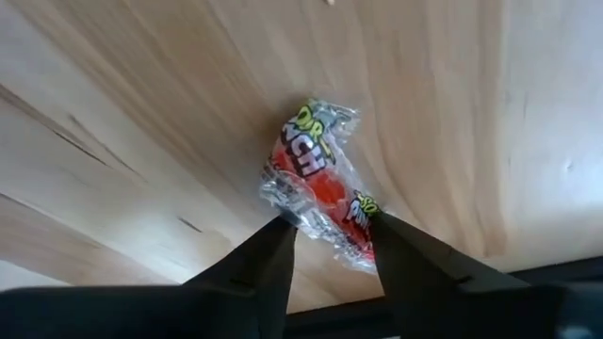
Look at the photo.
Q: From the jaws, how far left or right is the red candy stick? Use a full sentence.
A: The arm's lateral step to align the jaws with the red candy stick is 7mm left.
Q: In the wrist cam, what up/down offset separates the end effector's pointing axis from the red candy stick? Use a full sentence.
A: Aligning the fingers with the red candy stick, as seen in the wrist camera, takes a vertical move of 24mm up.
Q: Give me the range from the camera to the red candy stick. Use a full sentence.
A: The distance from the camera to the red candy stick is 81mm.
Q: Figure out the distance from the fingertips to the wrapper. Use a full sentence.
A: The wrapper is located 11mm from the end effector's fingertips.
